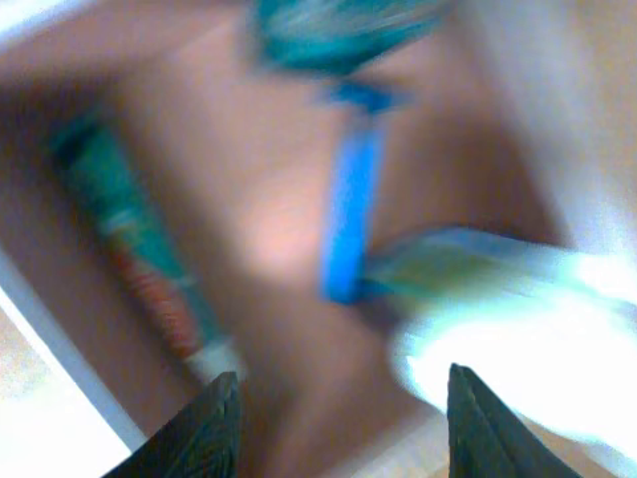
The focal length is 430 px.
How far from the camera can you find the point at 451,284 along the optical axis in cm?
16.5

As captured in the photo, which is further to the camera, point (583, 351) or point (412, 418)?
point (412, 418)

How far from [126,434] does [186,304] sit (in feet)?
0.278

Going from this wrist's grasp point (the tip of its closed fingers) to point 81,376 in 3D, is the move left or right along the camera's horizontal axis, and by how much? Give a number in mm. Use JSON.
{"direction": "left", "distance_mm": 78}

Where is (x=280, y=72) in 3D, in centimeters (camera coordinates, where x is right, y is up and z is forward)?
(-2.0, 8.6, 22.4)

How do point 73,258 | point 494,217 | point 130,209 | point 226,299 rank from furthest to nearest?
point 494,217 → point 226,299 → point 130,209 → point 73,258

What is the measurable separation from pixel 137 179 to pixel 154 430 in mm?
118

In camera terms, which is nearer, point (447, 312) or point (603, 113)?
point (447, 312)

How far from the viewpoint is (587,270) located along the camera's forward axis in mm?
162

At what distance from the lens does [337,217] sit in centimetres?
24.2

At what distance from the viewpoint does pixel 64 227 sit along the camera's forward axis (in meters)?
0.195

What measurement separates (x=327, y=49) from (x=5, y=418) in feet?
0.803

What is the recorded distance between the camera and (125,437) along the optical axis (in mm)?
145

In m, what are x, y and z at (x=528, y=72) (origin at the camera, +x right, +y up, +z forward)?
(0.127, 0.101, 0.256)

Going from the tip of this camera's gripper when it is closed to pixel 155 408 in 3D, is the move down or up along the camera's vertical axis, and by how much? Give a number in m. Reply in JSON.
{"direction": "down", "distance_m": 0.034}

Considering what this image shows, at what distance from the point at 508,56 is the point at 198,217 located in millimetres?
202

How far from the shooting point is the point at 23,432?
227mm

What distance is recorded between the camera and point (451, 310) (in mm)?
153

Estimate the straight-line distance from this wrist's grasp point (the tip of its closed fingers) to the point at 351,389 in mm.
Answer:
175

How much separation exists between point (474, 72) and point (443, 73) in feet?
0.066

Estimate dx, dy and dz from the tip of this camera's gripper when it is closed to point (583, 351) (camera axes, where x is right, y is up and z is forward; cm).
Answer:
(7.3, 0.3, 2.4)

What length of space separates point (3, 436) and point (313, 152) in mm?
220

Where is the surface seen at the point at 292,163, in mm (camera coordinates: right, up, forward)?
(-14, 40, 233)

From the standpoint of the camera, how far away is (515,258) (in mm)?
163

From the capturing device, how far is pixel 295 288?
24.2 centimetres

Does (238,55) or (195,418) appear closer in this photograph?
(195,418)

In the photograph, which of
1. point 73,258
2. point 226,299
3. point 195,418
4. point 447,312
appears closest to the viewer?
point 195,418
